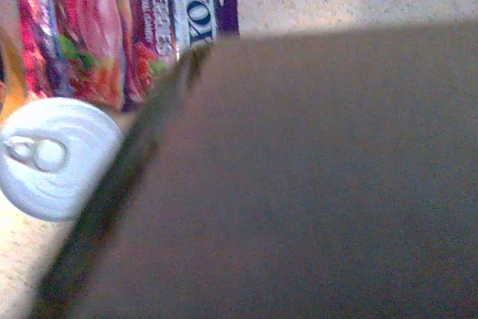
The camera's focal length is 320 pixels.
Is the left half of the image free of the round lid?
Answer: no
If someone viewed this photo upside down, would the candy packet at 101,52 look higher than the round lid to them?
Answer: no
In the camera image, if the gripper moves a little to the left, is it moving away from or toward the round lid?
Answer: toward
